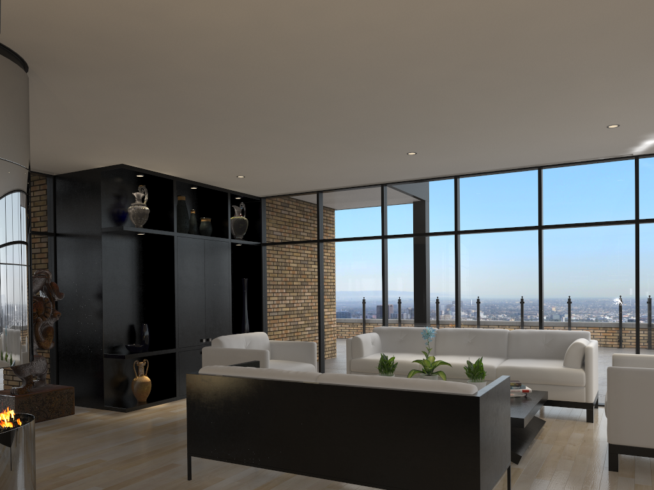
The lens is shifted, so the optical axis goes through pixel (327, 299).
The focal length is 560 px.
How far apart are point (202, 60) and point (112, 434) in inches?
137

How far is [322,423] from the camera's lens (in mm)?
3401

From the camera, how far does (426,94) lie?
411cm

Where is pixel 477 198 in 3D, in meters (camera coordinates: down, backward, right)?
(-1.23, -6.93, 1.85)

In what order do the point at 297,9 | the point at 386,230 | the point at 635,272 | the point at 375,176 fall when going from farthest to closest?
the point at 386,230 → the point at 375,176 → the point at 635,272 → the point at 297,9

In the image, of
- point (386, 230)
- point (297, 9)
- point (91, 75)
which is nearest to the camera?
point (297, 9)

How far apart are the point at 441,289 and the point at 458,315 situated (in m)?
0.40

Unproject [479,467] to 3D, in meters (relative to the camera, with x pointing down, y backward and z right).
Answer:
(0.89, -2.95, 0.80)

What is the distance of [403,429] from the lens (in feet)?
10.3

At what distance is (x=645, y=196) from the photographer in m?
6.06

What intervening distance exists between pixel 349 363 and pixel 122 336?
2.68 meters

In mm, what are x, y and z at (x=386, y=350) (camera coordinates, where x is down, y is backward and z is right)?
(653, -7121, 754)

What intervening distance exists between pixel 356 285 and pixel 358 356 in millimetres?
1369

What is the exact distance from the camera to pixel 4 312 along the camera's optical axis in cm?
320

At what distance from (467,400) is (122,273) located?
4866 millimetres

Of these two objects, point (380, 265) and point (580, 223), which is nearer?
point (580, 223)

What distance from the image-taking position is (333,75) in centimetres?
373

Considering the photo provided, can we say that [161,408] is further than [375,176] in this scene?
No

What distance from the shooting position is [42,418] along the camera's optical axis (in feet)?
19.1

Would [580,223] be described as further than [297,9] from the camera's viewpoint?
Yes

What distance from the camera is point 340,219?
7843 mm

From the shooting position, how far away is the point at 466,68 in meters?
3.63

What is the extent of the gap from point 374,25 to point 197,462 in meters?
3.28
